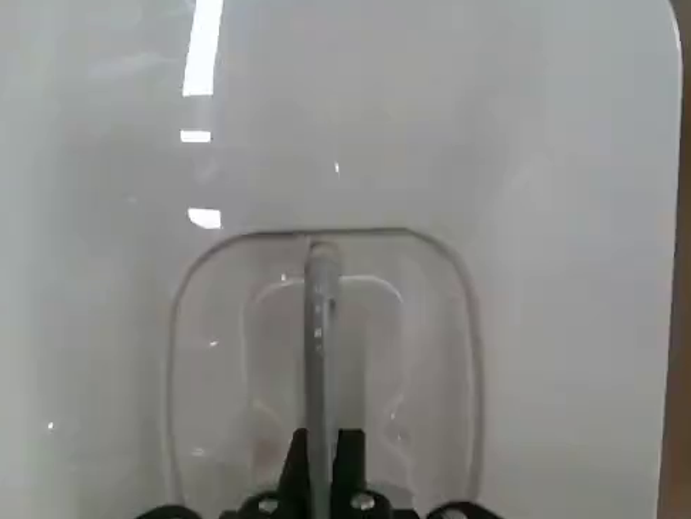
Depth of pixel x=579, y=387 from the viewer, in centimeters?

16.0 centimeters

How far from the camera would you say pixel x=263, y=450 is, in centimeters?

15.8 centimeters

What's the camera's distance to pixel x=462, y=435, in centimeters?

16.1 centimeters

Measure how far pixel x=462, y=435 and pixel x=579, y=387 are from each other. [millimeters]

37 millimeters

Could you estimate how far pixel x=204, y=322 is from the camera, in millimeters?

149 millimeters

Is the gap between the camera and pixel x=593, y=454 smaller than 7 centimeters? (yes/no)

No

